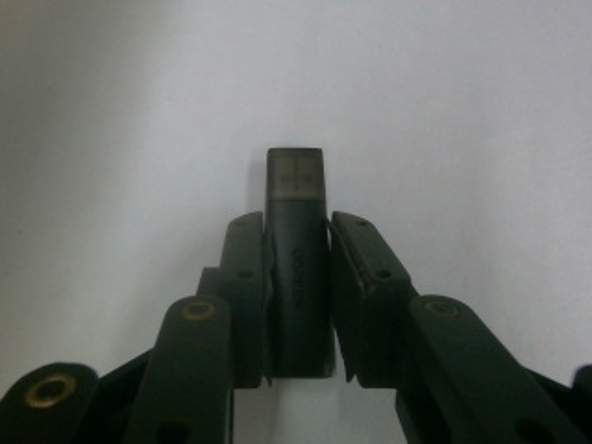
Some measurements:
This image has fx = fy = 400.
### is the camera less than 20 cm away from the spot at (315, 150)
yes

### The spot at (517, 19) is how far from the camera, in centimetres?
Along the camera's viewing axis, the spot at (517, 19) is 15.1 cm out.

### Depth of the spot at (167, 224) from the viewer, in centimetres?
The camera is separated from the spot at (167, 224) by 11.2 cm.

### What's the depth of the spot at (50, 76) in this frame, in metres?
The depth of the spot at (50, 76) is 0.119 m.

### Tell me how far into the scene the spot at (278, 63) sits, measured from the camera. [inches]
The spot at (278, 63) lies at roughly 5.2 in from the camera.

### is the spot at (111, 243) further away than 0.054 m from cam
yes

